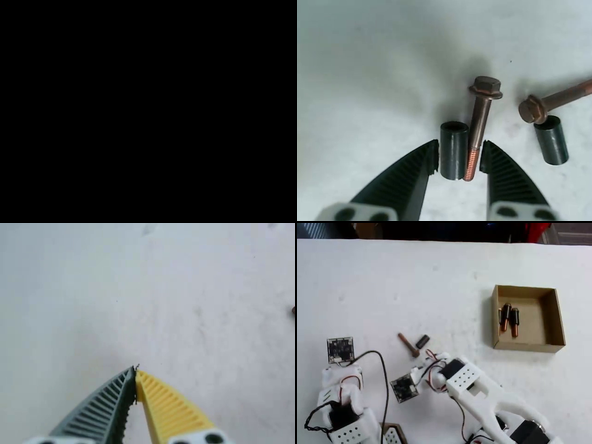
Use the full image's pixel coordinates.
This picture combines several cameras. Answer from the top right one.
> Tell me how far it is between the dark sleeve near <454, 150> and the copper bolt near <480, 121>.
~2.5 cm
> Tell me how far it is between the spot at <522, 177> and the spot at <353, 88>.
~9.7 cm
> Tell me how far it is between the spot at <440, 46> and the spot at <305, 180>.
~11.1 cm
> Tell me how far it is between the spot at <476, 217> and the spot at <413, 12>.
~15.9 cm
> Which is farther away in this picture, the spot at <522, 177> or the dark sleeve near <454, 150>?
the dark sleeve near <454, 150>
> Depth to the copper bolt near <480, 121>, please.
~13.4 cm
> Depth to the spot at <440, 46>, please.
~12.4 cm
